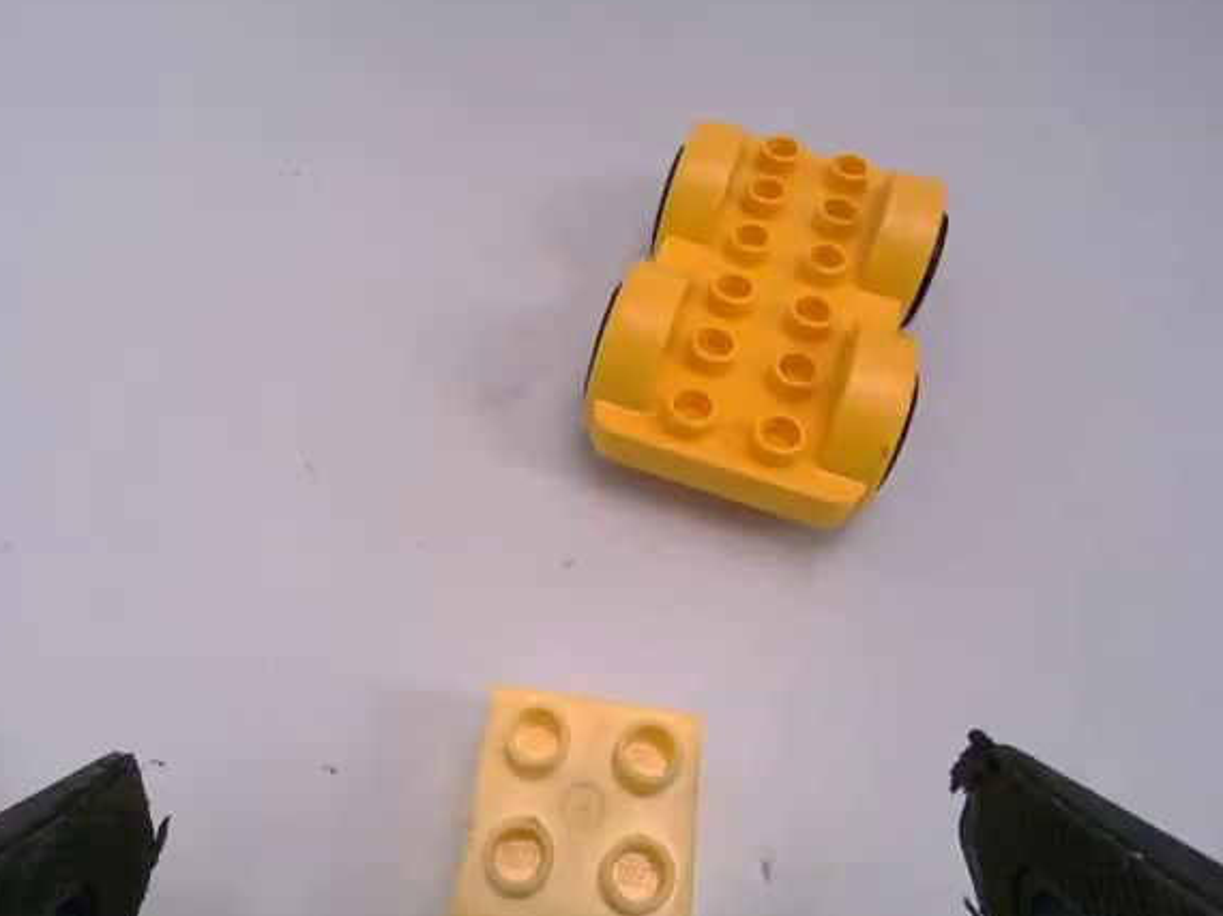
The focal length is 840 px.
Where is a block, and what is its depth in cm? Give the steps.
Pixel: (576, 882)
Edges: (467, 842), (696, 855)
Apparent size = sqrt((696 - 467)^2 + (855 - 842)^2) = 229 px
True size ≈ 3.1 cm
Depth = focal length * true size / apparent size = 840 * 3.1 / 229 = 11.4 cm
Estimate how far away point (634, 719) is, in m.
0.122
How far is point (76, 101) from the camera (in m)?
0.227
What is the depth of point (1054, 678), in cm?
15.4
